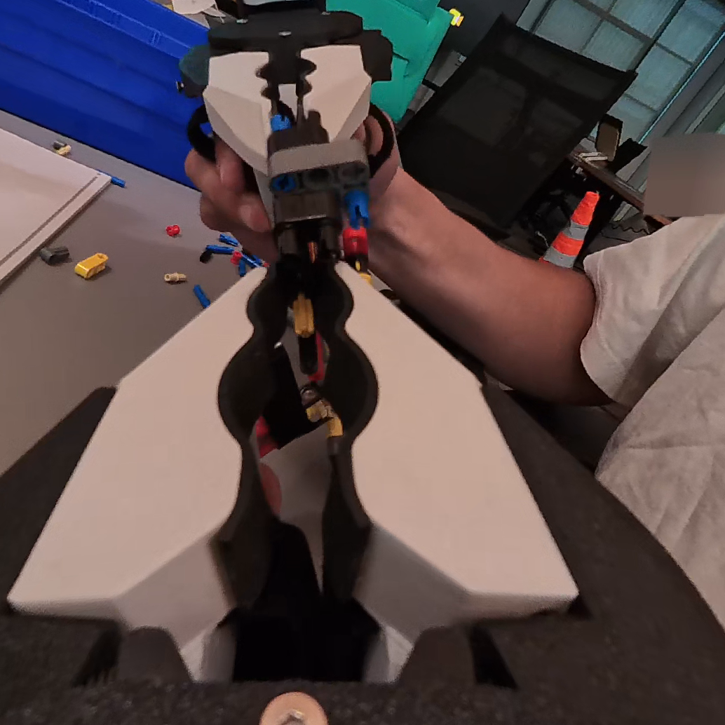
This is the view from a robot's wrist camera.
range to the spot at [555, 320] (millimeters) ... 413
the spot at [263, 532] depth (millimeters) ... 232
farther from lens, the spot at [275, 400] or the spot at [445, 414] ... spot at [275, 400]
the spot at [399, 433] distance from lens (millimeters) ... 89
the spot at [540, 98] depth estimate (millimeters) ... 1283
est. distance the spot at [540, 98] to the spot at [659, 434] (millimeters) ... 1156
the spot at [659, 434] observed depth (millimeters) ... 341
